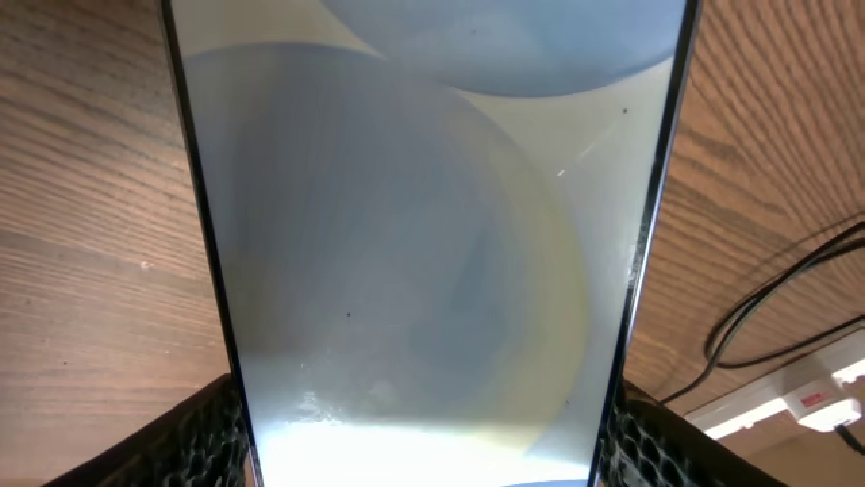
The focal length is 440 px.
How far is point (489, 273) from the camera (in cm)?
7.6
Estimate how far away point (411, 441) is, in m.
0.090
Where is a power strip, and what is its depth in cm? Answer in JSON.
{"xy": [752, 403], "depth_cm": 46.0}
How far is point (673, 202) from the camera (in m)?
0.224
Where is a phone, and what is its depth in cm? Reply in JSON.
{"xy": [430, 135], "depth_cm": 6.7}
